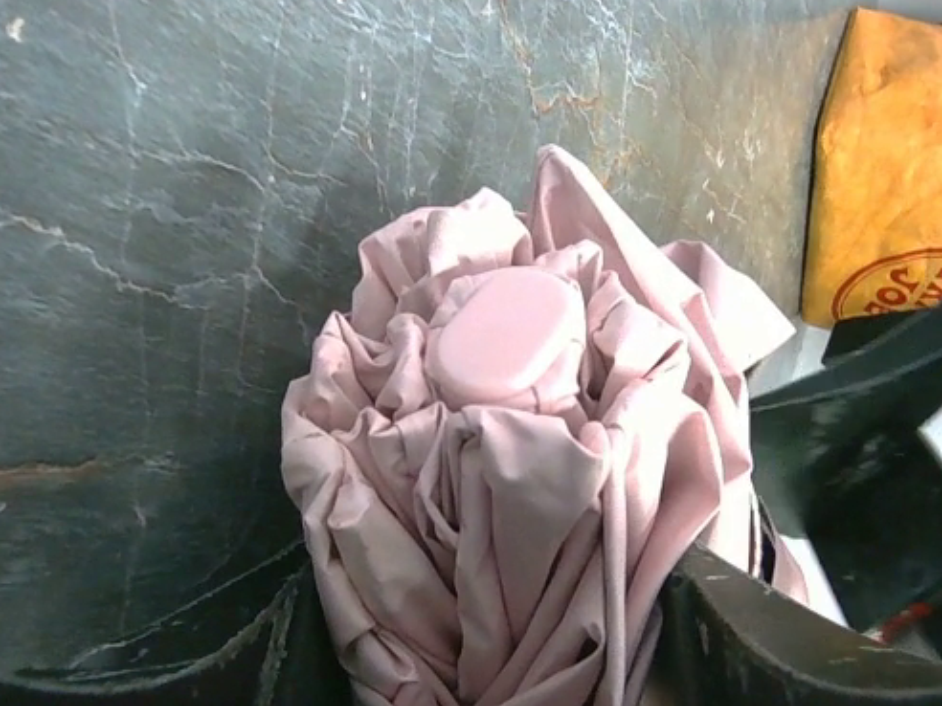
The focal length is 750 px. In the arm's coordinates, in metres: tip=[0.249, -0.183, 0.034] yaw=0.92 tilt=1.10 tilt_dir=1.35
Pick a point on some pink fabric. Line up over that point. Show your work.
Pink fabric: pixel (515, 429)
Going straight down, the gripper lands at: (380, 482)
Gap right in the picture ≈ -0.031 m (as if seen from straight overhead; perspective puts the point's pixel right of the landing spot)
Gap up in the picture ≈ 0.041 m
Picture right, in the arm's axes = (cos(yaw), sin(yaw)) = (cos(0.92), sin(0.92)) = (0.606, 0.796)
Picture up, in the arm's axes = (-sin(yaw), cos(yaw)) = (-0.796, 0.606)
Move = gap right × picture right + gap up × picture up = -0.031 × (0.606, 0.796) + 0.041 × (-0.796, 0.606) = (-0.051, 0.000) m
Goal = tip + move = (0.249, -0.183) + (-0.051, 0.000) = (0.198, -0.183) m
Length of the move = √((-0.051)² + 0.000²) = 0.051 m
Lined up to begin with (within 0.02 m)? 0.051 ≥ 0.02, so no
